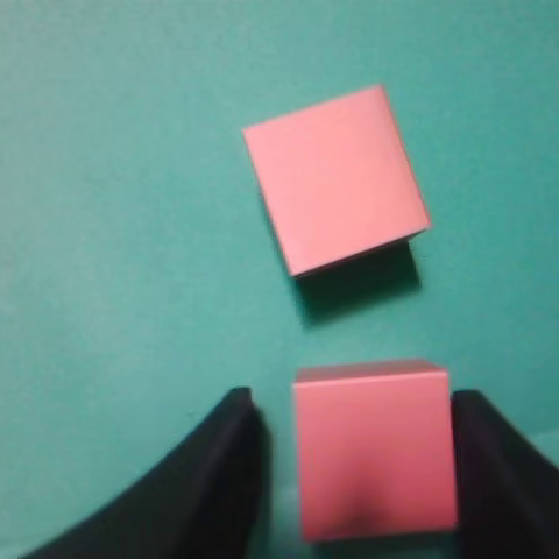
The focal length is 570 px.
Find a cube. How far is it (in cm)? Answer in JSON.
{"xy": [375, 447], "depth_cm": 10.6}
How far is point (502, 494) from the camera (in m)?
0.102
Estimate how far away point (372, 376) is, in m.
0.108
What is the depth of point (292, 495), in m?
0.133
